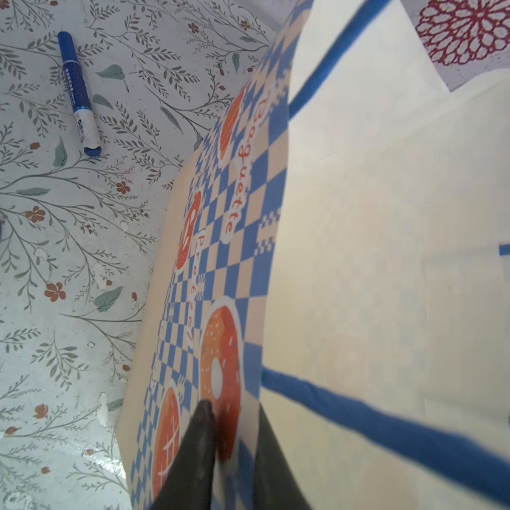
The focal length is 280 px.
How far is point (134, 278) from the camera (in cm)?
32.1
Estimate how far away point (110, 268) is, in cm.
31.2
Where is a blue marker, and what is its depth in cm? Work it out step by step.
Location: (78, 94)
Edge pixels: (63, 31), (94, 156)
Span in pixels = sqrt((94 - 63)^2 + (156 - 31)^2) = 129 px
Real span ≈ 13.4 cm
Depth = focal length * real span / span in pixels = 280 * 13.4 / 129 = 29.1 cm
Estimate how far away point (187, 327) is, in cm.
13.8
